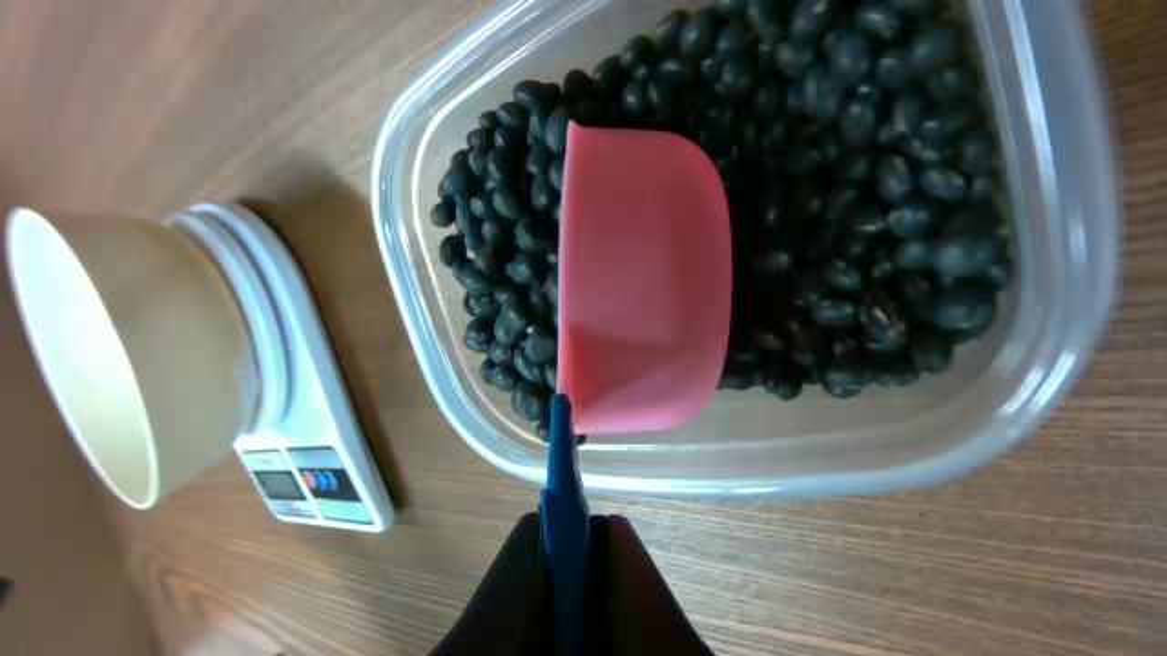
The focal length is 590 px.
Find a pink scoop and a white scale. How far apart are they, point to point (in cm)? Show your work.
Pink scoop: at (646, 266), depth ~ 12.4 cm
White scale: at (301, 447), depth ~ 36.6 cm
Offset in the image plane ~ 20.5 cm
Depth offset = 36.6 - 12.4 = 24.2 cm
Straight-line distance = sqrt(offset in the image plane**2 + depth offset**2) = sqrt(20.5**2 + 24.2**2) = 31.7 cm
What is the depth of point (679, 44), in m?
0.134
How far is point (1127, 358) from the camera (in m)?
0.141
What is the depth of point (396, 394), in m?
0.328
